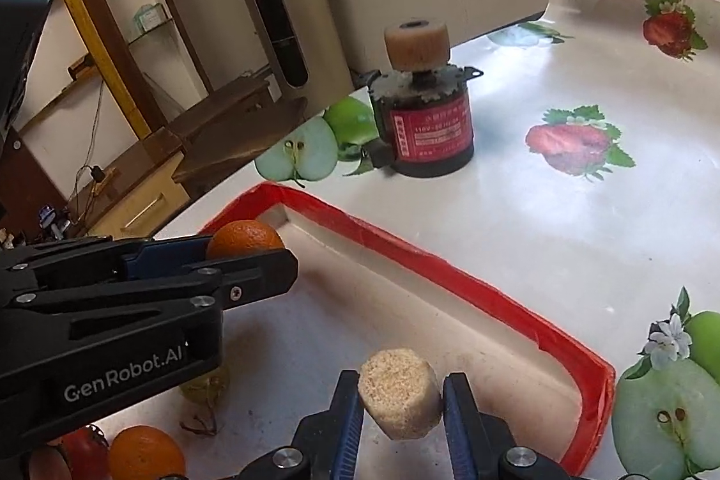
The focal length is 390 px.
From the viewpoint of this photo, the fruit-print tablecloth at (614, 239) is 17.9 cm away.
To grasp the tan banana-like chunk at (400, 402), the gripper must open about 2.3 cm.
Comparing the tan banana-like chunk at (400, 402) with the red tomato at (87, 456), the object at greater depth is the red tomato.
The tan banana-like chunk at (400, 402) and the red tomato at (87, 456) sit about 16.3 cm from each other.
